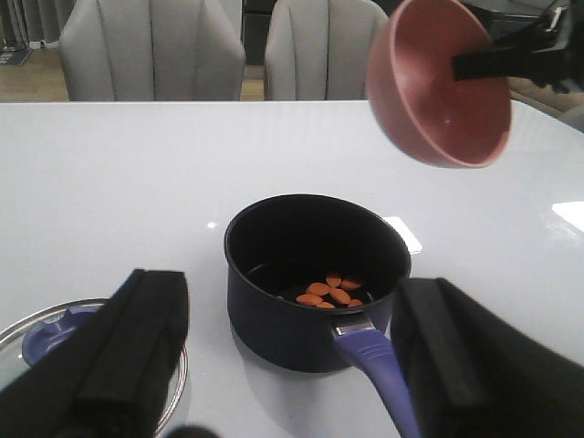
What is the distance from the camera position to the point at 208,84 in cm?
130.6

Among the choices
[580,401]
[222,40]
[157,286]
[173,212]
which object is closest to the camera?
[580,401]

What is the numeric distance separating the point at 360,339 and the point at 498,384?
0.832 ft

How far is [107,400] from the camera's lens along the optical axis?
0.07m

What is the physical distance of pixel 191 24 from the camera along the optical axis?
4.163ft

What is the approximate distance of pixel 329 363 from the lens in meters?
0.38

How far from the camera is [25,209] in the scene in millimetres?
555

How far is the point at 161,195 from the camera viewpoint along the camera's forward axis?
2.002 feet

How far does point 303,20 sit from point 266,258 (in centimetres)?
104.2

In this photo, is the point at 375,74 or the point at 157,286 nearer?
the point at 157,286

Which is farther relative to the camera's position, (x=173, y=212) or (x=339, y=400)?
(x=173, y=212)

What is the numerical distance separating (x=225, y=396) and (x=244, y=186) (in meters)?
0.34

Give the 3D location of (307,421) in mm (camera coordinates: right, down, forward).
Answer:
(11, 175, 355)

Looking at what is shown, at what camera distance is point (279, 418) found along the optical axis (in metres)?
0.36

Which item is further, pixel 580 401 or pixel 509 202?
pixel 509 202

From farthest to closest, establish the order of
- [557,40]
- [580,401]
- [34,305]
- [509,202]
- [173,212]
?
[509,202], [173,212], [34,305], [557,40], [580,401]

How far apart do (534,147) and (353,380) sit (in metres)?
0.70

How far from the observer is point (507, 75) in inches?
13.41

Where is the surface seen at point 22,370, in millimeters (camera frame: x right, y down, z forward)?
(-222, 142, 371)

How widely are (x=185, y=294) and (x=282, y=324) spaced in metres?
0.27

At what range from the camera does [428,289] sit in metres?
0.10

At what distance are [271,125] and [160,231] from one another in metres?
0.38

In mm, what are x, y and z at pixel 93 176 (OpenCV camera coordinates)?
(-282, -31, 636)
